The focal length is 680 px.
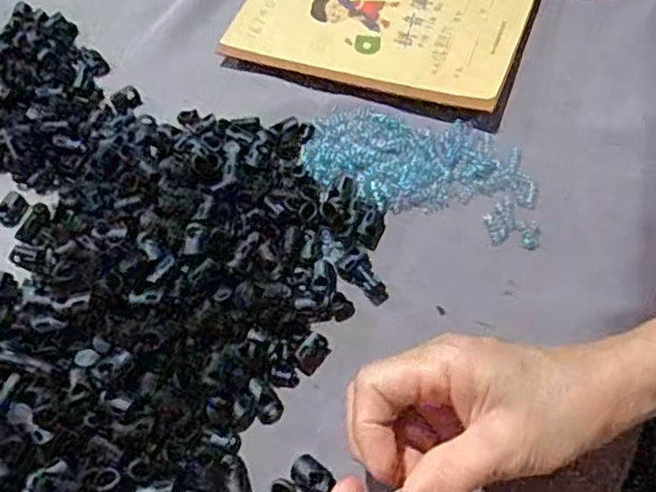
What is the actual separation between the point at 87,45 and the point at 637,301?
0.433m

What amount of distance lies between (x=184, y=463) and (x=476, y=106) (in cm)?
27.7

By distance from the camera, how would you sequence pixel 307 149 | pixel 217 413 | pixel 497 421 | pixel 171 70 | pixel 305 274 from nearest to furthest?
pixel 497 421 → pixel 217 413 → pixel 305 274 → pixel 307 149 → pixel 171 70

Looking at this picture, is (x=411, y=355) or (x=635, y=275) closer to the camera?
(x=411, y=355)

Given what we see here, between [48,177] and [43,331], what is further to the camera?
[48,177]

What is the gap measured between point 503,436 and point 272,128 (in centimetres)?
25.7

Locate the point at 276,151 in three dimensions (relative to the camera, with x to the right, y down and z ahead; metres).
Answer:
(-0.033, -0.062, 0.440)

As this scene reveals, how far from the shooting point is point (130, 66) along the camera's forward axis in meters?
0.512

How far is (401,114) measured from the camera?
45.6cm

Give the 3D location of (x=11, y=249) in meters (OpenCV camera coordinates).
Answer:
(-0.196, 0.001, 0.434)

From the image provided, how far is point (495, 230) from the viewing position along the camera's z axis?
40.9cm

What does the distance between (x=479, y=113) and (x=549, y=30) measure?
0.099m

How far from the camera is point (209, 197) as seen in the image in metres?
0.401

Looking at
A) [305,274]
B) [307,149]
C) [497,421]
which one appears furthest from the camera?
[307,149]

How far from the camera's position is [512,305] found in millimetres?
384

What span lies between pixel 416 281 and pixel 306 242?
69mm

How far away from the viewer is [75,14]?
1.791 ft

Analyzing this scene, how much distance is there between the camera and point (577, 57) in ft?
1.537

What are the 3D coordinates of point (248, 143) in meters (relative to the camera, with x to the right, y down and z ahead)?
(-0.051, -0.067, 0.439)

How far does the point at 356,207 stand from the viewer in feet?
1.363

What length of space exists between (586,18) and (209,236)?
320 mm

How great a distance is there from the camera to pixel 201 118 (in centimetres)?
47.3

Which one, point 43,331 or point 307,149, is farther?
point 307,149
